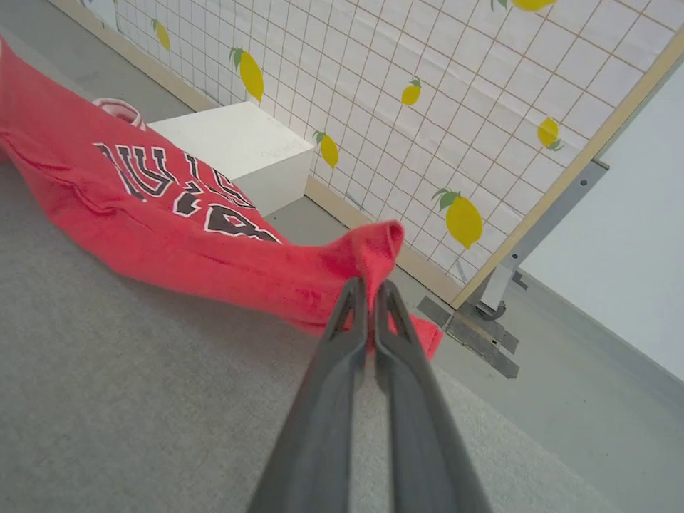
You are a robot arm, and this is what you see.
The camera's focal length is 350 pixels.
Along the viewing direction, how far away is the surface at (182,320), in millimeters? 223
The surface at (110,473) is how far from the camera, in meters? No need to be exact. 0.16
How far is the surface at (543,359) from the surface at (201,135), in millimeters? 884
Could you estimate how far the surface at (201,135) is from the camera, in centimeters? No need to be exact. 73
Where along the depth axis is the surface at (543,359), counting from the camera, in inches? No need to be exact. 30
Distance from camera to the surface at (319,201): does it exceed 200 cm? no
